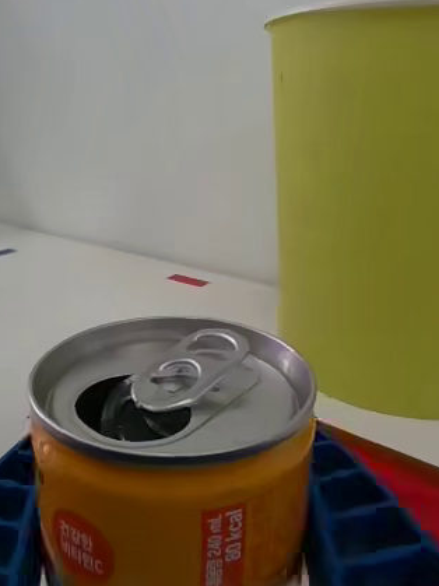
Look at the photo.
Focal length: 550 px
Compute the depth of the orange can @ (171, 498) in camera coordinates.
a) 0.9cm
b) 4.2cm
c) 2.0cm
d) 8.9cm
d
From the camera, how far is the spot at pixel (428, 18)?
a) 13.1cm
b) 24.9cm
b
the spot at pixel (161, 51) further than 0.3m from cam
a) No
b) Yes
b
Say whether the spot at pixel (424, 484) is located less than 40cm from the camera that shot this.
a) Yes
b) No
a
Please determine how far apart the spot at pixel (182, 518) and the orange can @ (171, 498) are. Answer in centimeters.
0.4cm
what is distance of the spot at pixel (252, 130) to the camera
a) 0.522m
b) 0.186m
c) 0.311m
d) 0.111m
a
